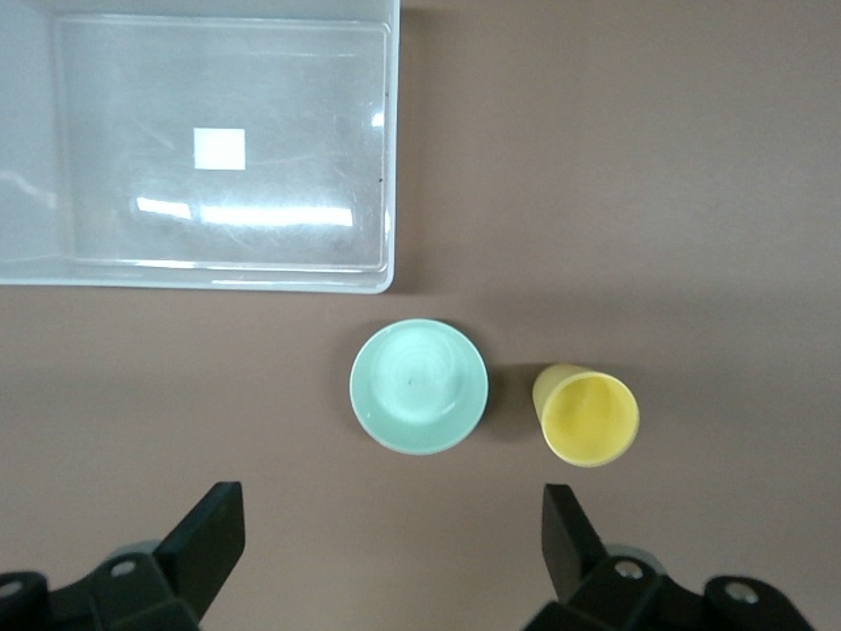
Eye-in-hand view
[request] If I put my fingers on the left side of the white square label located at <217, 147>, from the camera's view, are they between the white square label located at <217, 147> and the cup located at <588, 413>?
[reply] no
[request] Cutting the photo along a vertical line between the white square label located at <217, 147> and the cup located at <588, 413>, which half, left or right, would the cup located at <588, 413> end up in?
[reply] right
